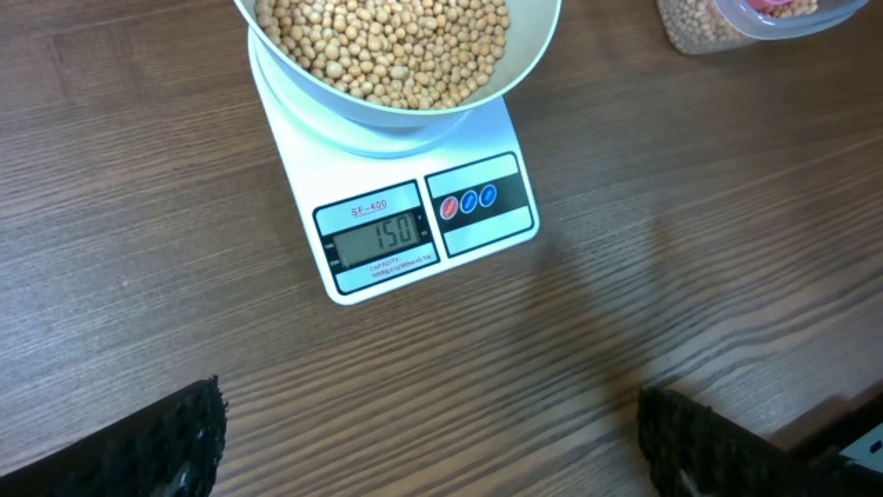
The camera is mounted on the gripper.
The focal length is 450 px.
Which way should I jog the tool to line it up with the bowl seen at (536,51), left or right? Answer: Right.
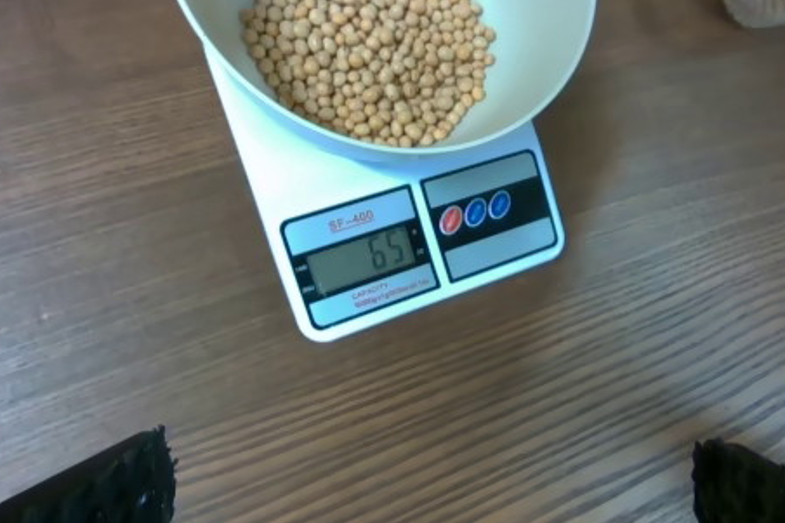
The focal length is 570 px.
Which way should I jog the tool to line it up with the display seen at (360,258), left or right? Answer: Left.
